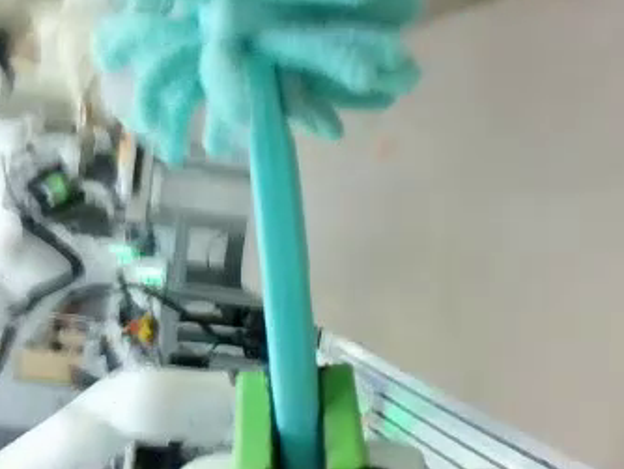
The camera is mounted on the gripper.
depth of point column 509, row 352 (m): 0.606
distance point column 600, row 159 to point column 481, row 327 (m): 0.225
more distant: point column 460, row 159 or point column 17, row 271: point column 17, row 271
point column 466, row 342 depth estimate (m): 0.683
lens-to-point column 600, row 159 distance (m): 0.502
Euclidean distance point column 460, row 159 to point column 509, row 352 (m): 0.224
